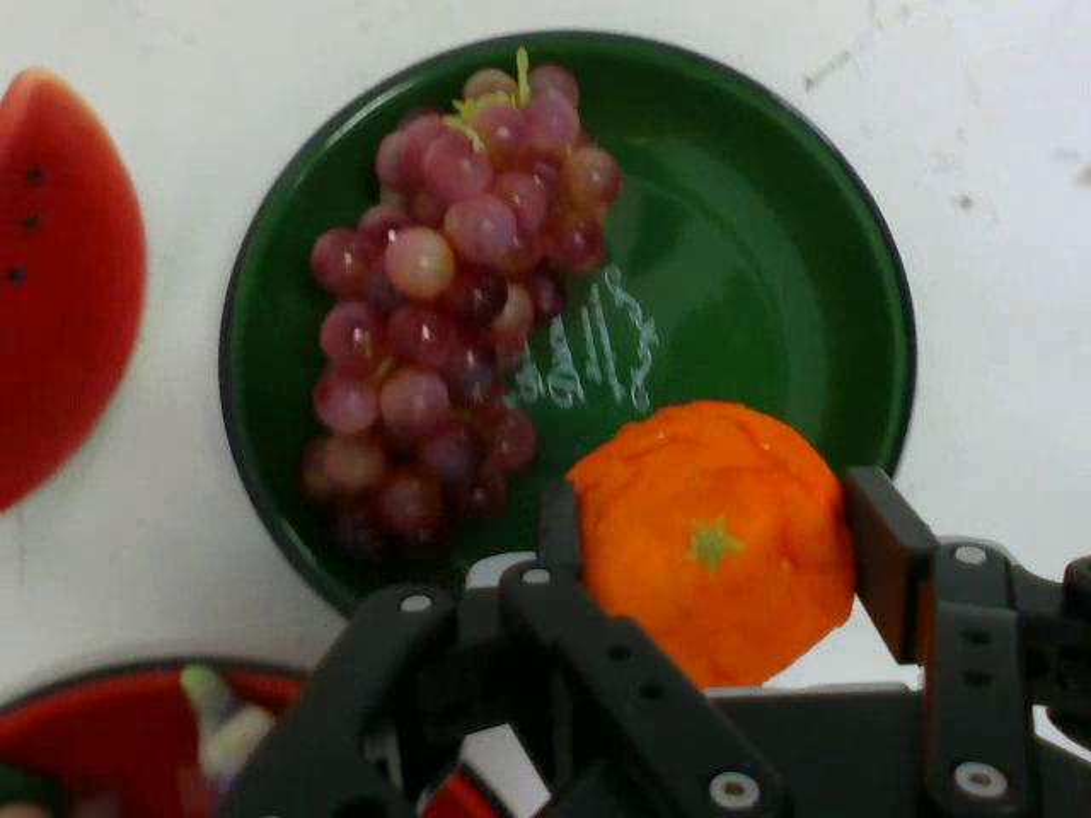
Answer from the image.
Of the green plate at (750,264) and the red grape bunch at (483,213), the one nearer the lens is the red grape bunch.
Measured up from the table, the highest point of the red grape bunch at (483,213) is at 0.076 meters.
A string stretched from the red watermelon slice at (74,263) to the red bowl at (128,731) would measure 0.145 meters.
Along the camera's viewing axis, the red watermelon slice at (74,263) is 0.323 meters out.
